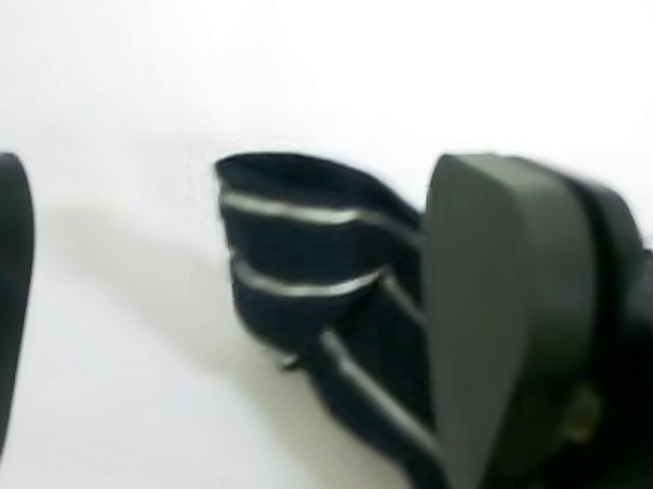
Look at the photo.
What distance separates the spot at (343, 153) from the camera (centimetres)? Around 27.7 cm.
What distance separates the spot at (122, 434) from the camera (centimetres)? Around 27.7 cm.
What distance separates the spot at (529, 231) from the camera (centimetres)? Around 8.3 cm.
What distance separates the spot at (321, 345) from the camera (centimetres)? Around 24.4 cm.
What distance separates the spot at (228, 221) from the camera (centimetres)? Around 23.1 cm.
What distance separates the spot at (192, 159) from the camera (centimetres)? Around 28.5 cm.
